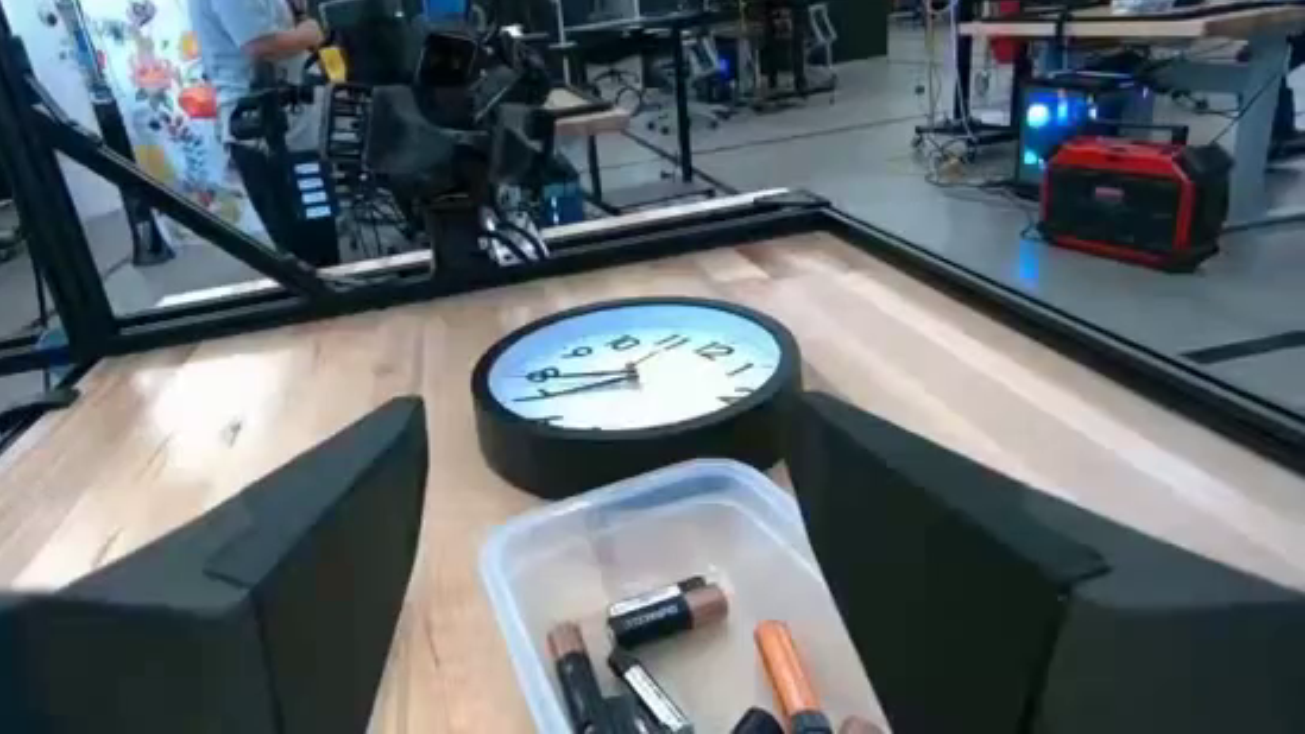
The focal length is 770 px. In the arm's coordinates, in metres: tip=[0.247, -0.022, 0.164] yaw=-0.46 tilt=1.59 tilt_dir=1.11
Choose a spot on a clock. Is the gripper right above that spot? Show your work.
Clock: at (635, 386)
Where the gripper would land: below the picture
Gap right in the picture ≈ 0.019 m
Gap up in the picture ≈ 0.317 m
Picture right, in the arm's axes = (cos(yaw), sin(yaw)) = (cos(-0.46), sin(-0.46)) = (0.896, -0.444)
Picture up, in the arm's axes = (-sin(yaw), cos(yaw)) = (0.444, 0.896)
Move = gap right × picture right + gap up × picture up = 0.019 × (0.896, -0.444) + 0.317 × (0.444, 0.896) = (0.158, 0.276) m
Target = tip + move = (0.247, -0.022) + (0.158, 0.276) = (0.405, 0.254) m
Length of the move = √(0.158² + 0.276²) = 0.318 m
Lined up (within 0.02 m)? 0.318 ≥ 0.02, so no
